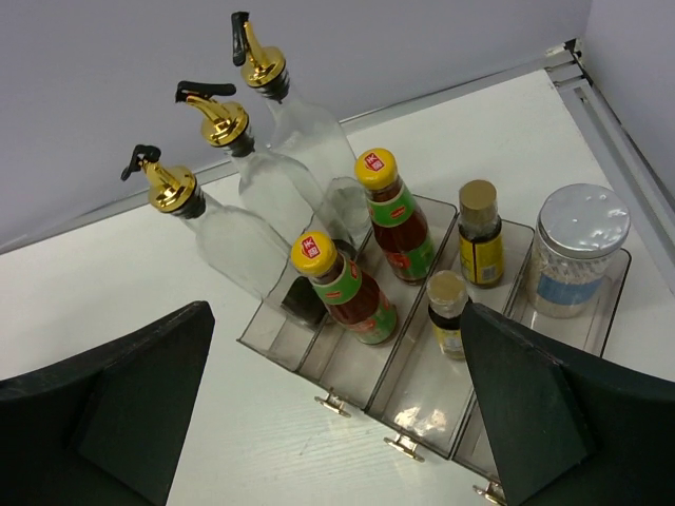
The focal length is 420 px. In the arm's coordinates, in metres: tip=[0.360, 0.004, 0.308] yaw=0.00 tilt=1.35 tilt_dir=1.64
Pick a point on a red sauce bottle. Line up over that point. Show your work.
Red sauce bottle: at (397, 216)
Spot straight below the gripper: (438, 409)
Error right in the picture ≈ -0.002 m
Error up in the picture ≈ 0.139 m
Picture right, in the arm's axes = (cos(yaw), sin(yaw)) = (cos(0.00), sin(0.00)) = (1.000, 0.000)
Picture up, in the arm's axes = (-sin(yaw), cos(yaw)) = (0.000, 1.000)
Move = error right × picture right + error up × picture up = -0.002 × (1.000, 0.000) + 0.139 × (0.000, 1.000) = (-0.002, 0.139) m
Target = tip + move = (0.360, 0.004) + (-0.002, 0.139) = (0.358, 0.143) m
Length of the move = √((-0.002)² + 0.139²) = 0.139 m
Lined up before the move (within 0.02 m)? 0.139 ≥ 0.02, so no
